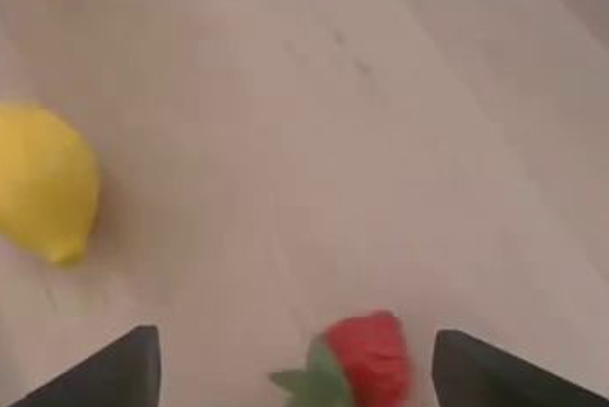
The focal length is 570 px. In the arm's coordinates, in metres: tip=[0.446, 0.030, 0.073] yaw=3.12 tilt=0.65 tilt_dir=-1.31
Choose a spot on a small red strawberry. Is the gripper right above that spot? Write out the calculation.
Small red strawberry: at (360, 368)
Where the gripper would land: (329, 377)
Offset right in the image ~ 0.009 m
Offset up in the image ~ 0.003 m
Image right, in the arm's axes = (cos(yaw), sin(yaw)) = (cos(3.12), sin(3.12)) = (-1.000, 0.022)
Image up, in the arm's axes = (-sin(yaw), cos(yaw)) = (-0.022, -1.000)
Move = offset right * image right + offset up * image up = 0.009 * (-1.000, 0.022) + 0.003 * (-0.022, -1.000) = (-0.009, -0.003) m
New position = tip + move = (0.446, 0.030) + (-0.009, -0.003) = (0.437, 0.027) m
Length of the move = sqrt((-0.009)**2 + (-0.003)**2) = 0.009 m
Lined up (within 0.02 m)? 0.009 < 0.02, so yes
